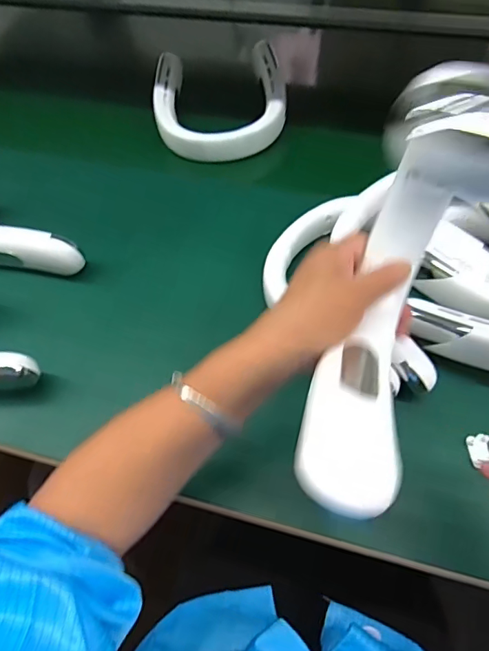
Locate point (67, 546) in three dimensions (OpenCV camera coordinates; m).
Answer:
(-0.116, 0.145, 0.316)

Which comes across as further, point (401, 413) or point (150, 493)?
point (401, 413)

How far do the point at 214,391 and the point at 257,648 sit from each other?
226 millimetres

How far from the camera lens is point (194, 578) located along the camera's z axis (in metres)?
0.594

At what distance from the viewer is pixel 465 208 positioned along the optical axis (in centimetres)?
52.2

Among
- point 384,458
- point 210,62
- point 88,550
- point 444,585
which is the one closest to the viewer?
point 384,458

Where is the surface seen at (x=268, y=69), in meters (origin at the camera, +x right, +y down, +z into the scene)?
(0.033, -0.360, 0.678)

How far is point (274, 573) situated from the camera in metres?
0.602

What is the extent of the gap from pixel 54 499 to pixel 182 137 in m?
0.476

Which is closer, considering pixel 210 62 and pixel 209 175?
pixel 209 175

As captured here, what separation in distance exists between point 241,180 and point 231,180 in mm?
13

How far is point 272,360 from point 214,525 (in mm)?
370

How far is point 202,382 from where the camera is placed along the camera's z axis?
336 mm

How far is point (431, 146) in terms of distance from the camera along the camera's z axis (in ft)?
0.521

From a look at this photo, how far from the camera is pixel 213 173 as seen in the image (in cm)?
65.5

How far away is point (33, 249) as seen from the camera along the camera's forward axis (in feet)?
1.784

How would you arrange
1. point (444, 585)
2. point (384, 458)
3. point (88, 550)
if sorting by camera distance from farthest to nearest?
point (444, 585), point (88, 550), point (384, 458)

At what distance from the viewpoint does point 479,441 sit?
44.0cm

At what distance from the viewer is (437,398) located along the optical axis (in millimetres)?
499

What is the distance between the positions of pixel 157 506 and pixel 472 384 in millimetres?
328

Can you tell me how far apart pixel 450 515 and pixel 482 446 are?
9.3 cm

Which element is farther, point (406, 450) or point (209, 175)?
point (209, 175)

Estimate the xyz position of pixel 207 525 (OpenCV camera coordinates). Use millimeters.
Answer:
(-47, 254, 611)
